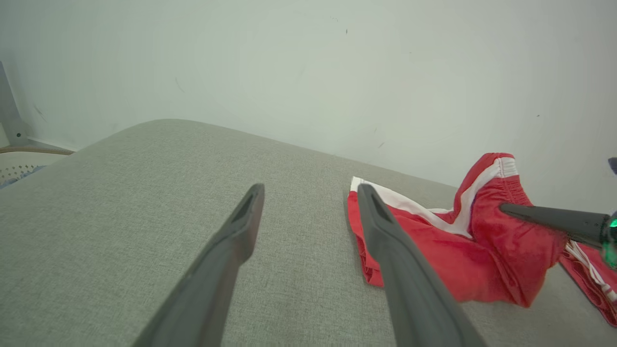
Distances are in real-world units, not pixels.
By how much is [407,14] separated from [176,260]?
0.609m

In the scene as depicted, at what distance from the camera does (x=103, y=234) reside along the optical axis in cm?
20.7

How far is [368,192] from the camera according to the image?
96mm

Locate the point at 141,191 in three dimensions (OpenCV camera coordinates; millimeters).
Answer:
(-185, 28, 261)

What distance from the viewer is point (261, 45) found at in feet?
1.781

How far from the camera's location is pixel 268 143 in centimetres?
44.5

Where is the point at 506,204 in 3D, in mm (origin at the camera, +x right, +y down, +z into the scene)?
(204, 38, 232)

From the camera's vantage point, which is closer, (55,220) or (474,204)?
(55,220)

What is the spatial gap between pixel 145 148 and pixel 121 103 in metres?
0.402

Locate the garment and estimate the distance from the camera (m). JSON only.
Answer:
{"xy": [433, 241], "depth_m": 0.254}

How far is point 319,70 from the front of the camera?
1.844 ft

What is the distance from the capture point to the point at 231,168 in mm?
332

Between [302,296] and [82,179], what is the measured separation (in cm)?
28.1

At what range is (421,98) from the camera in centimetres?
57.8

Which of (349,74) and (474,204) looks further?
(349,74)

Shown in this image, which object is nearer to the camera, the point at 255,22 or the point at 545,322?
the point at 545,322

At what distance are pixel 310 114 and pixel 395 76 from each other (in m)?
0.223

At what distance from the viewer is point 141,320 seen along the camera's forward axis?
160 millimetres
